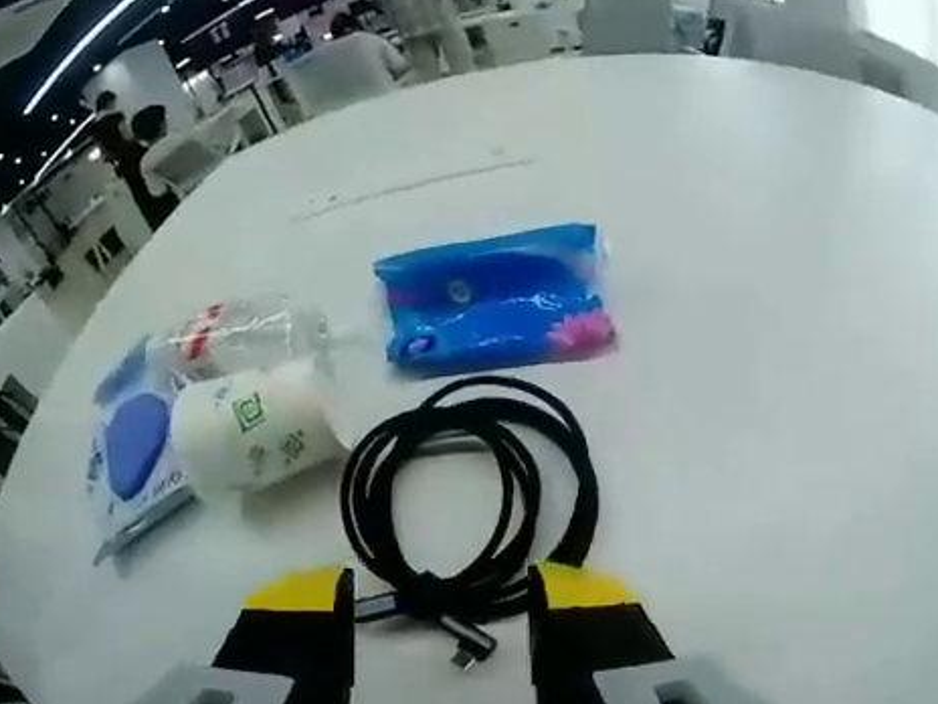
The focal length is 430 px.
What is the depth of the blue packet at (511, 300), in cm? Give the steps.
True size ≈ 12.2 cm
Edges: (391, 321), (596, 286)
Size in pixels = √((596 − 391)² + (321 − 286)²) = 208 px
Depth = focal length × true size / size in pixels = 430 × 12.2 / 208 = 25.2 cm
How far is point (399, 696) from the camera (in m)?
0.14
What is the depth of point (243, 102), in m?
2.63
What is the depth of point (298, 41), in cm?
228.1
